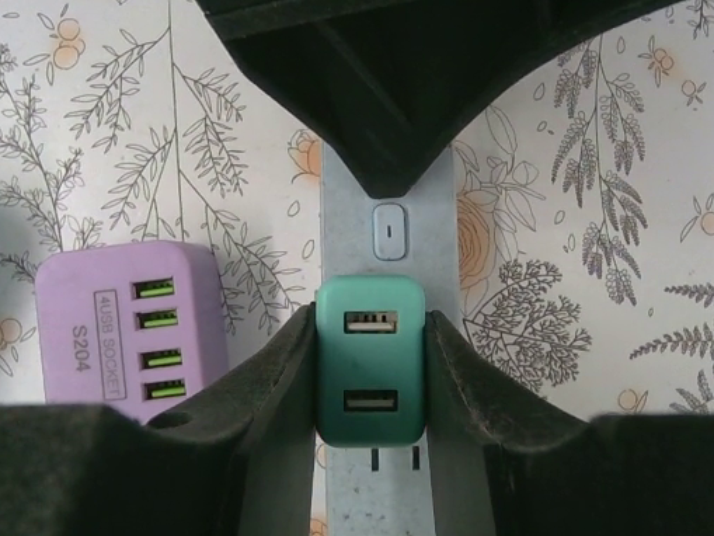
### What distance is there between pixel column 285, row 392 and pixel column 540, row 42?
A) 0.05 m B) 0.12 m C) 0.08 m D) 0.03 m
C

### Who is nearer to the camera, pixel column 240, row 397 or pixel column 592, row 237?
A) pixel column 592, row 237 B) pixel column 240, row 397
B

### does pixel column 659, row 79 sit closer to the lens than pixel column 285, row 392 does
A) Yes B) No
B

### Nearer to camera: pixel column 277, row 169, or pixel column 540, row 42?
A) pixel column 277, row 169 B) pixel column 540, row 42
B

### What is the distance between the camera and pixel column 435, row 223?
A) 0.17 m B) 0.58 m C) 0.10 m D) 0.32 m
A

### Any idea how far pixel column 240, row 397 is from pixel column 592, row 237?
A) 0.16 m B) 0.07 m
A

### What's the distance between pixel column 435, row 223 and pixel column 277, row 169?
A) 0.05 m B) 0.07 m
B

